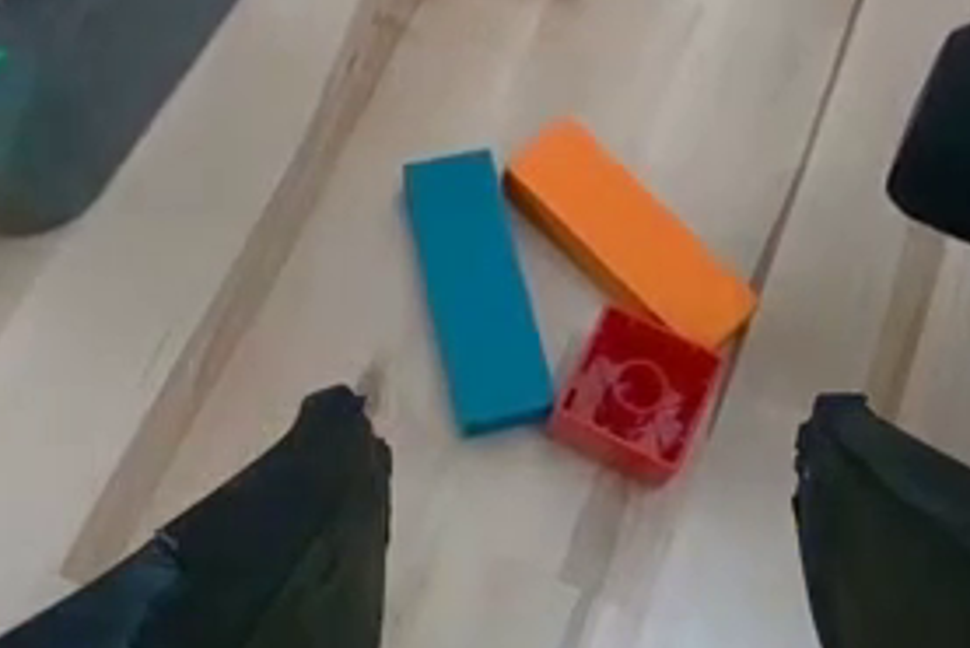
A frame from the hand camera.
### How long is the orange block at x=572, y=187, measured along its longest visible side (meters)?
Roughly 0.073 m.

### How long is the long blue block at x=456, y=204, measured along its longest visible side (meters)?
Roughly 0.073 m.

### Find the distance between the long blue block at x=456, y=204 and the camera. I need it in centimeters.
Roughly 29.8 cm.

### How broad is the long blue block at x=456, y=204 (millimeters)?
25 mm

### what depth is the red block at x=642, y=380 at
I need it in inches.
I'd estimate 10.9 in.

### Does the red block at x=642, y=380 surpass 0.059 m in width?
no

